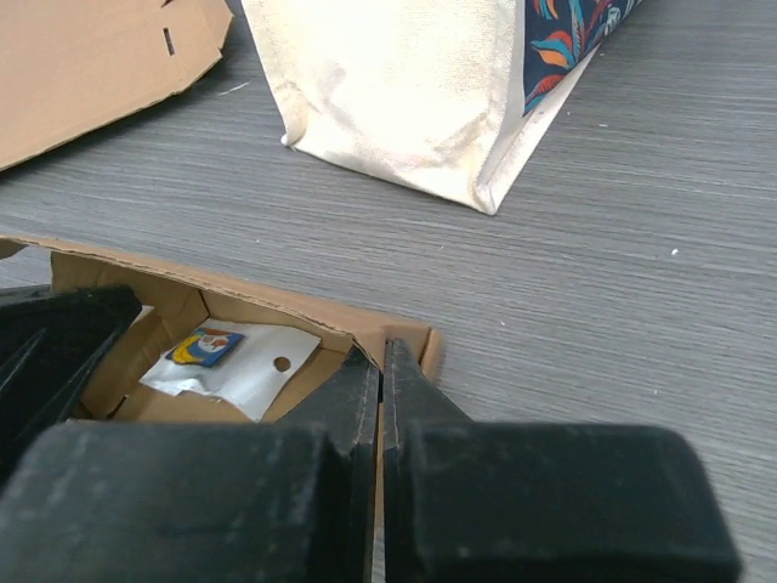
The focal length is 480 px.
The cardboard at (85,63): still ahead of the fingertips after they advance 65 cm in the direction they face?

no

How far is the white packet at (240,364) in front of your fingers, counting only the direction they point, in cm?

3.0 cm

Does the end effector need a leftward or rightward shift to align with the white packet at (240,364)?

left

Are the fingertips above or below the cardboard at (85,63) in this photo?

below

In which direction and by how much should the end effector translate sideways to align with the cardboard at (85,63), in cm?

left 25.2 cm

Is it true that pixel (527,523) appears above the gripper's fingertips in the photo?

no

